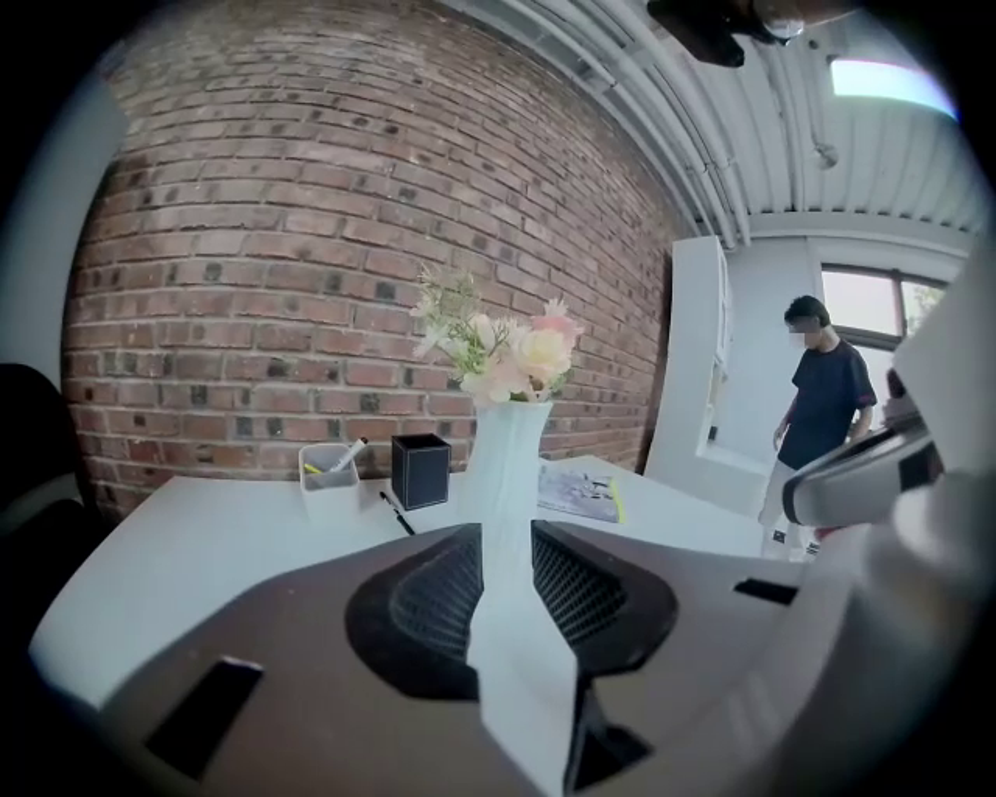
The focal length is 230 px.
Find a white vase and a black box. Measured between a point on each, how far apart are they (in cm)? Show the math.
White vase: at (500, 494), depth: about 21.0 cm
Black box: at (420, 458), depth: about 38.2 cm
Difference across the image: about 13.7 cm
Depth difference = 38.2 - 21.0 = 17.2 cm
Straight-line distance = sqrt(difference across the image^2 + depth difference^2) = sqrt(13.7^2 + 17.2^2) = 22.0 cm
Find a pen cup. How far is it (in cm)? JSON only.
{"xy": [322, 491], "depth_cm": 29.0}
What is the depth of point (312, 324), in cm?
36.4
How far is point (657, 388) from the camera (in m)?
1.209
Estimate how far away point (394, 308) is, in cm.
44.6
